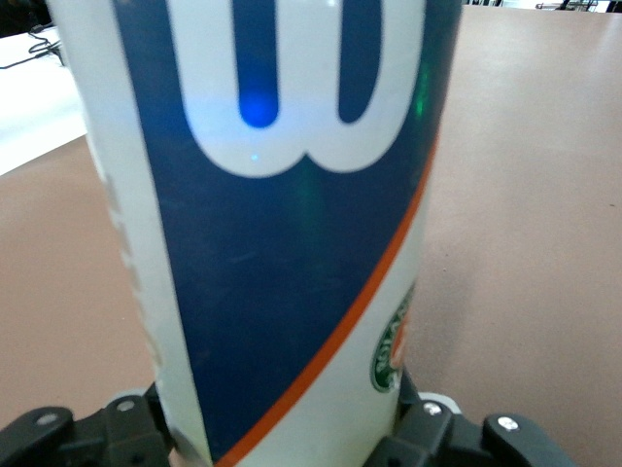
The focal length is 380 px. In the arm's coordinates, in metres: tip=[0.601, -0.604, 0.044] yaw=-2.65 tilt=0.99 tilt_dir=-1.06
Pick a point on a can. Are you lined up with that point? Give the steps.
Can: at (262, 135)
Going straight down, the gripper lands at: (296, 427)
Error right in the image ~ 0.007 m (measured in the arm's xy plane; from this camera angle, the point appears left of the landing spot)
Error up in the image ~ -0.039 m (measured in the arm's xy plane; from this camera angle, the point appears above the landing spot)
Image right, in the arm's axes = (cos(yaw), sin(yaw)) = (cos(-2.65), sin(-2.65)) = (-0.882, -0.472)
Image up, in the arm's axes = (-sin(yaw), cos(yaw)) = (0.472, -0.882)
Move = error right * image right + error up * image up = 0.007 * (-0.882, -0.472) + (-0.039) * (0.472, -0.882) = (-0.025, 0.031) m
Target = tip + move = (0.601, -0.604) + (-0.025, 0.031) = (0.576, -0.573) m
Length of the move = sqrt((-0.025)**2 + 0.031**2) = 0.040 m
Lined up (within 0.02 m)? 0.040 >= 0.02, so no
